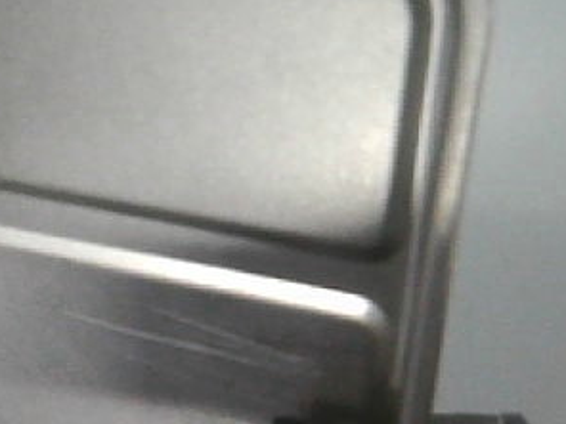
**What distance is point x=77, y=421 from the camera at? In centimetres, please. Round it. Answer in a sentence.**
The range from the camera to point x=77, y=421 is 14 centimetres.

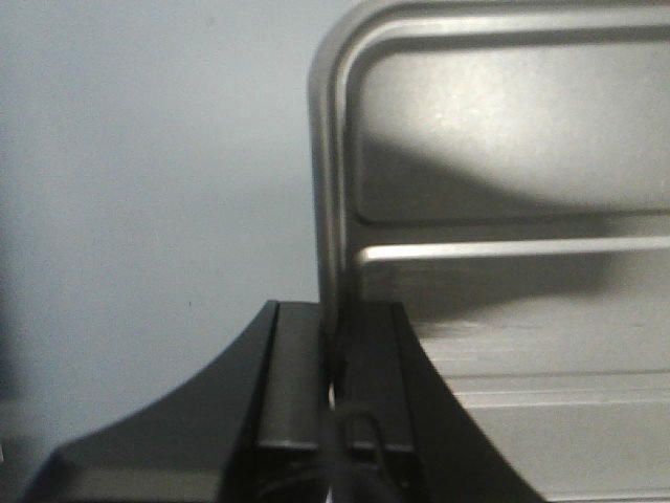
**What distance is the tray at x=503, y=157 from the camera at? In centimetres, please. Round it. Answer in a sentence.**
The range from the camera to the tray at x=503, y=157 is 12 centimetres.

